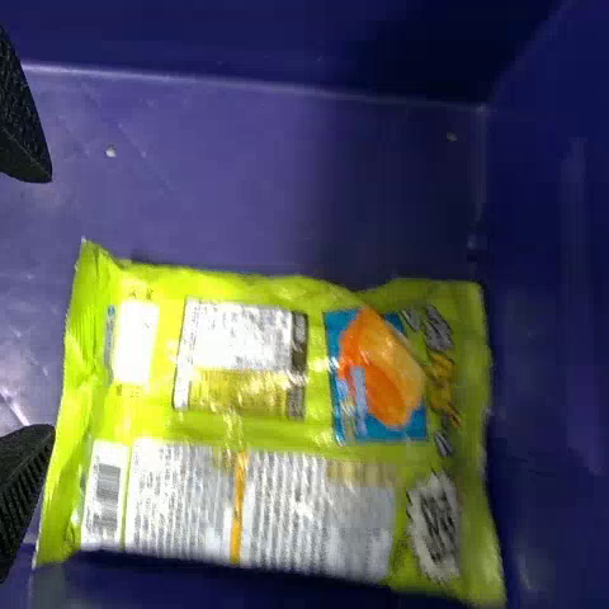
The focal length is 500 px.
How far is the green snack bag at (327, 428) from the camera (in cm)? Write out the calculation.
Actual size ≈ 23.2 cm
Opposite edges: (61, 403), (485, 444)
Apparent size = √((485 - 61)² + (444 - 403)²) = 426 px
Depth = focal length × actual size / apparent size = 500 × 23.2 / 426 = 27.2 cm
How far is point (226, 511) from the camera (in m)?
0.24
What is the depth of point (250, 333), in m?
0.26
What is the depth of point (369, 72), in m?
0.32
